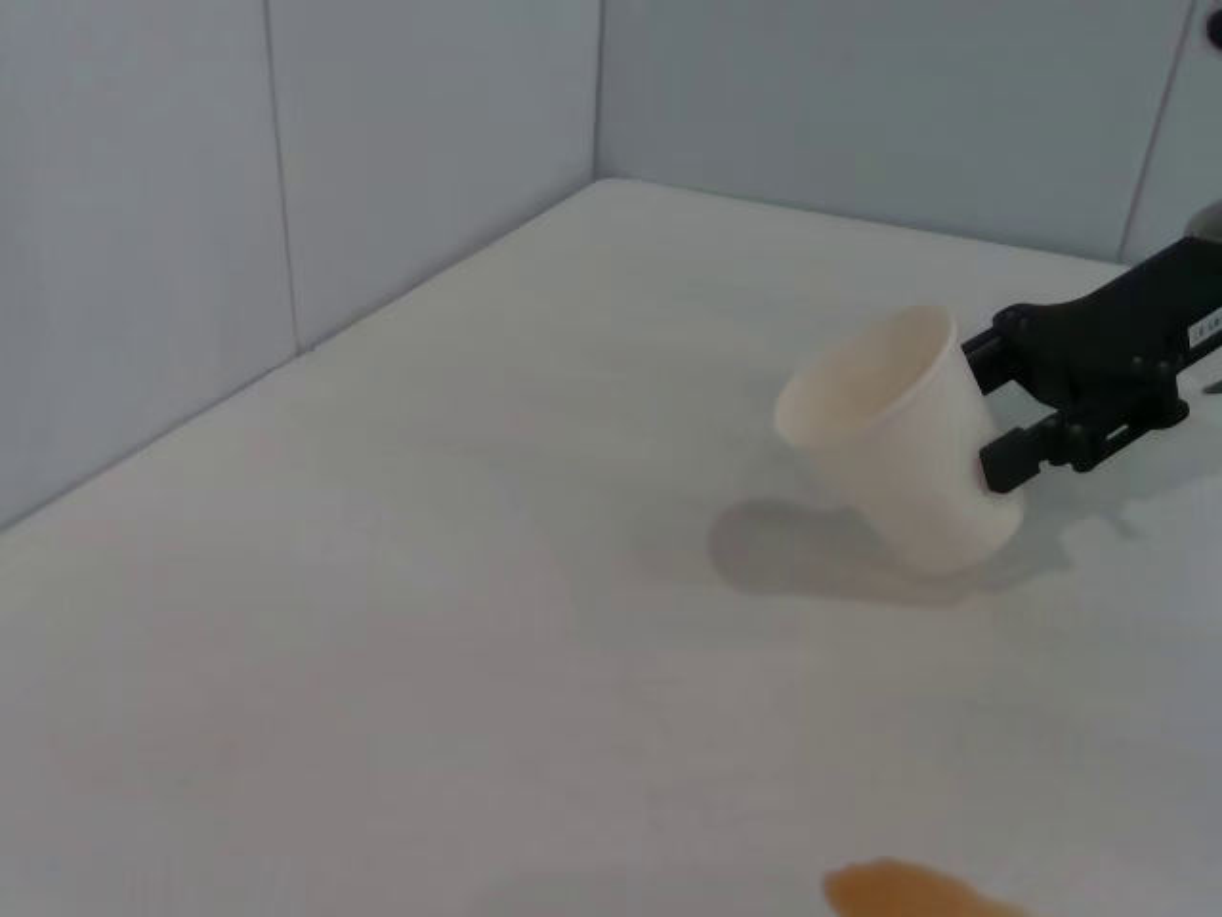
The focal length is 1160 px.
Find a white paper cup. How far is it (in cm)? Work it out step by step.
Pixel: (909, 449)
Edge pixels: (851, 339), (942, 570)
Size in the image = √((942 - 851)² + (570 - 339)²) = 248 px
Real size ≈ 9.9 cm
Depth = focal length · real size / size in the image = 1160 · 9.9 / 248 = 46.3 cm
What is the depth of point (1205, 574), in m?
0.498
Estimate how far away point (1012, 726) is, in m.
0.407
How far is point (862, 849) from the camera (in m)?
0.354
